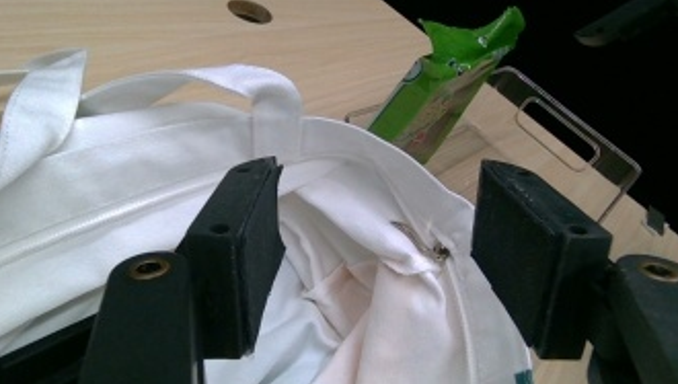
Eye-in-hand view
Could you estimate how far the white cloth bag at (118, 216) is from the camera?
19.1 centimetres
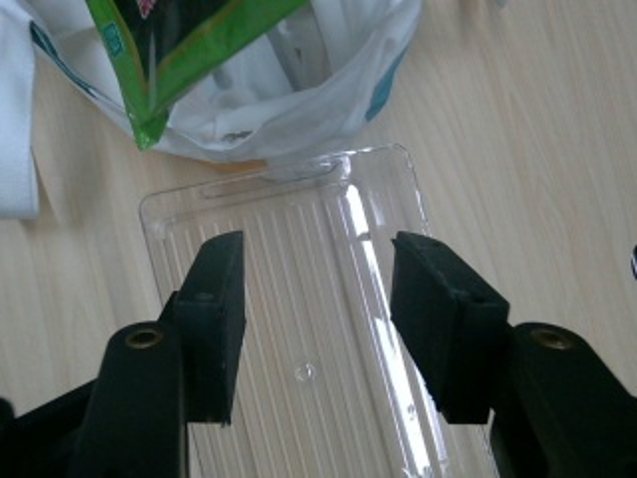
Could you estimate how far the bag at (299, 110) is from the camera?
21.5 centimetres
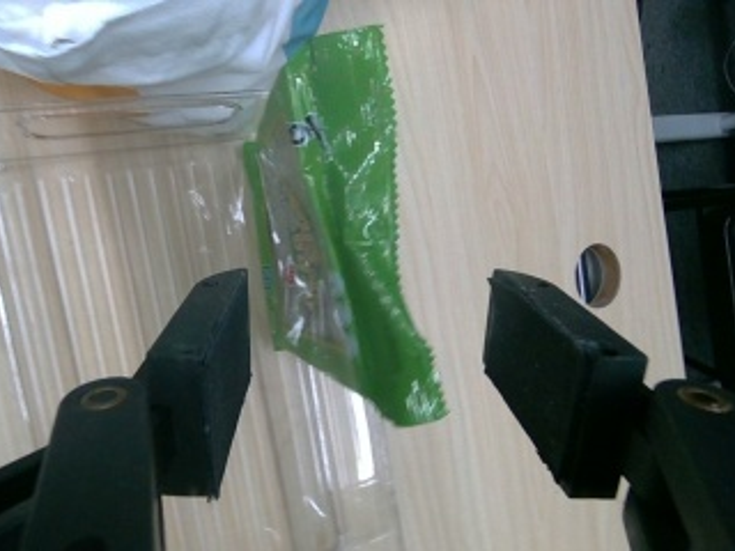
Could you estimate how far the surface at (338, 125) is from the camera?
14.5 centimetres
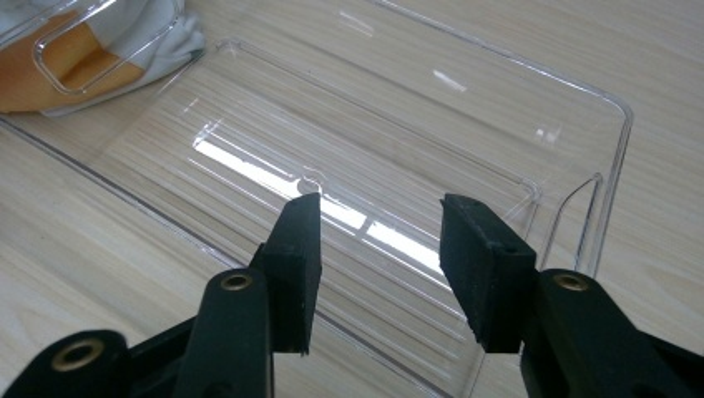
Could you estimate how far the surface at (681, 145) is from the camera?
26.0 centimetres
